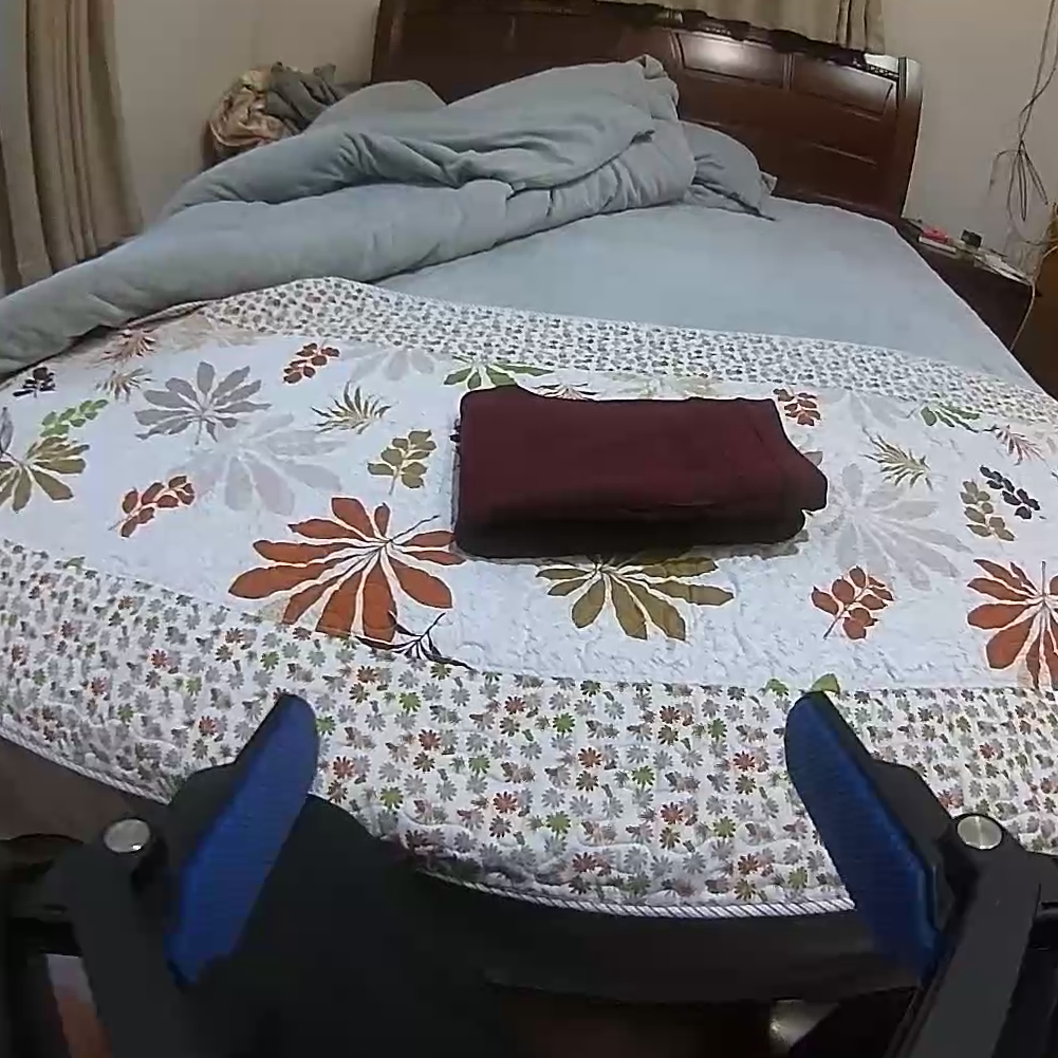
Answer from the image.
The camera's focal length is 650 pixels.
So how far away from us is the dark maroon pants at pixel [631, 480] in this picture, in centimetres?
52.9

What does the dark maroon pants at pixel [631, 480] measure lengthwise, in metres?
0.322

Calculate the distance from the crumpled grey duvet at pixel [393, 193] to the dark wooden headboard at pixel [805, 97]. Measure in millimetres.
1470

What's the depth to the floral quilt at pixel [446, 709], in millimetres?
409

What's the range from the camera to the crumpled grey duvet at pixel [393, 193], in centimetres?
109.8

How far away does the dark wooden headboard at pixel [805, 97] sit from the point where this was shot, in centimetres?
166.1

